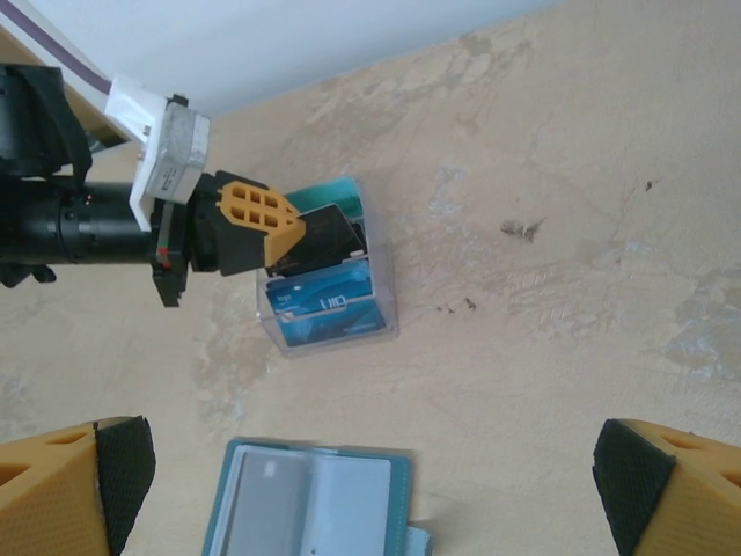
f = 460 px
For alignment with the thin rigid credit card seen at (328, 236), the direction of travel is left.
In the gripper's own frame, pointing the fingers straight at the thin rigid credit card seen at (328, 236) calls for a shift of 3.4 centimeters to the left and 5.9 centimeters down.
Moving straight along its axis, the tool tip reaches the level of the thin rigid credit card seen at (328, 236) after 25.8 centimeters.
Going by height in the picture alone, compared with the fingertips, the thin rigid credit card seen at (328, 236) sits higher.
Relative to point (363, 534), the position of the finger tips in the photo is higher.
